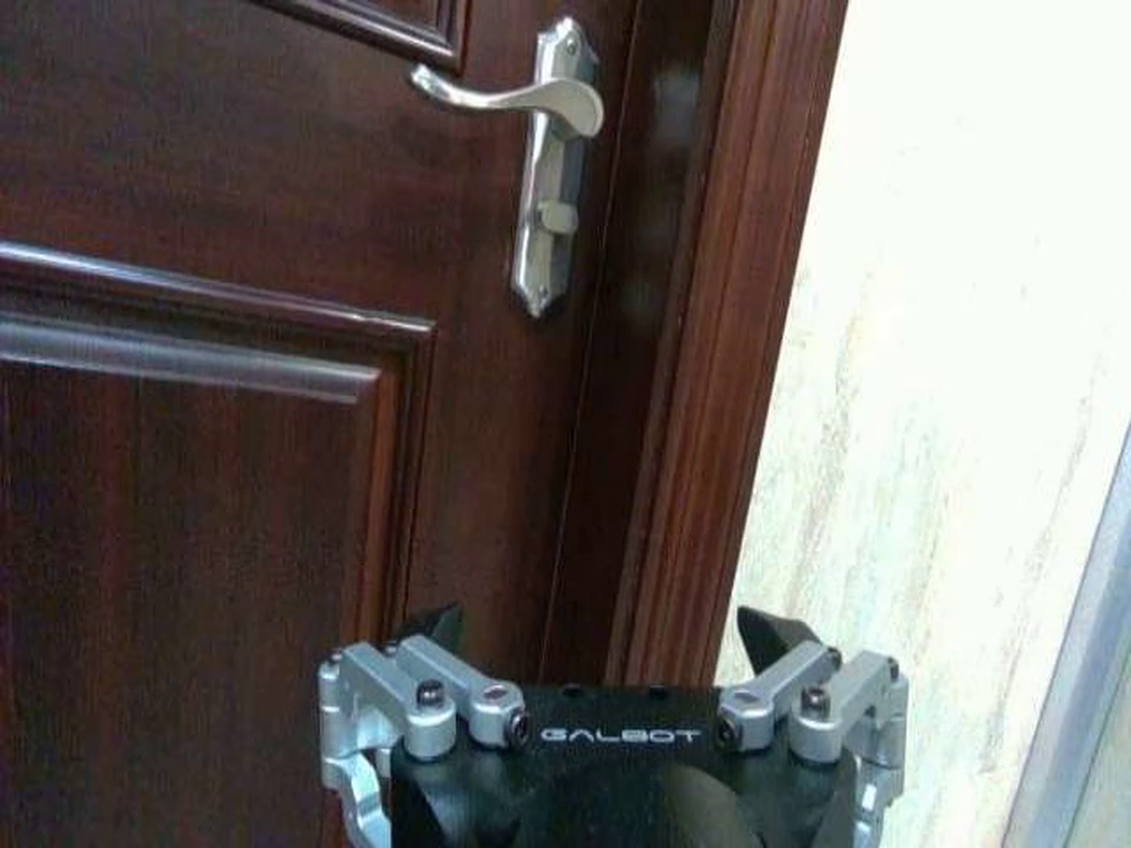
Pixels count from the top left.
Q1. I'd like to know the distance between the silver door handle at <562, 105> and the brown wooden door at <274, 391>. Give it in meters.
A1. about 0.229 m

